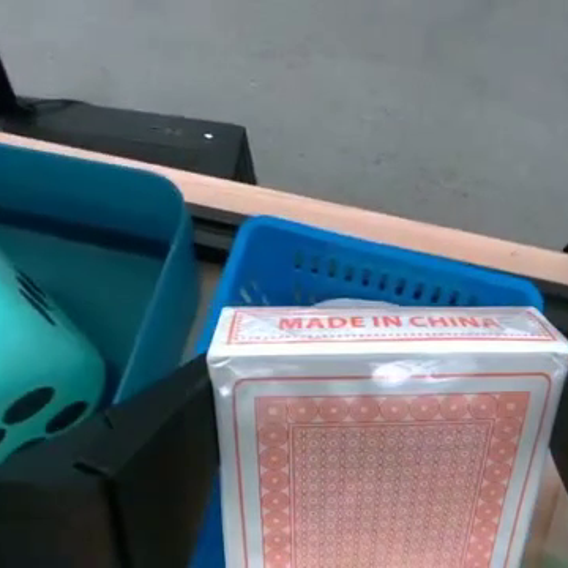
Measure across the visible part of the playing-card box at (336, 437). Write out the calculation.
True size ≈ 6.1 cm
Edges: (218, 437), (548, 437)
Size in the image = 548 - 218 = 330 px
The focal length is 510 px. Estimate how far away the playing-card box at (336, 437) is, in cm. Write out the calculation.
Distance = focal length · true size / size in the image = 510 · 6.1 / 330 = 9.4 cm
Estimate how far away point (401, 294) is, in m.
0.20
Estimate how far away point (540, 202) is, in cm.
123.3
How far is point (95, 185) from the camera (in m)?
0.19
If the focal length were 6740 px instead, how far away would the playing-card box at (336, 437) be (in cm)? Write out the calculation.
Distance = focal length · true size / size in the image = 6740 · 6.1 / 330 = 124.6 cm
